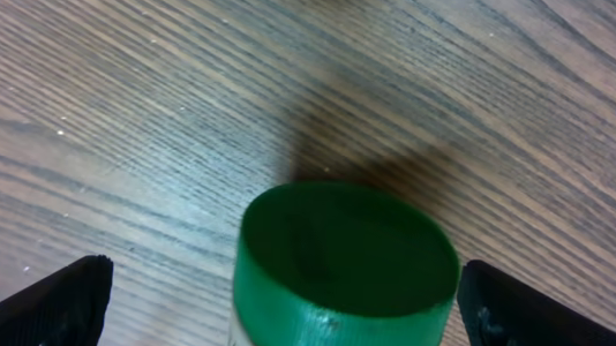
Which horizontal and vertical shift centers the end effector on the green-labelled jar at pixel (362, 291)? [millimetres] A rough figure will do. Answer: Right 19 mm / down 2 mm
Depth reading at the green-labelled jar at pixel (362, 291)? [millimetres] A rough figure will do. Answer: Approximately 93 mm
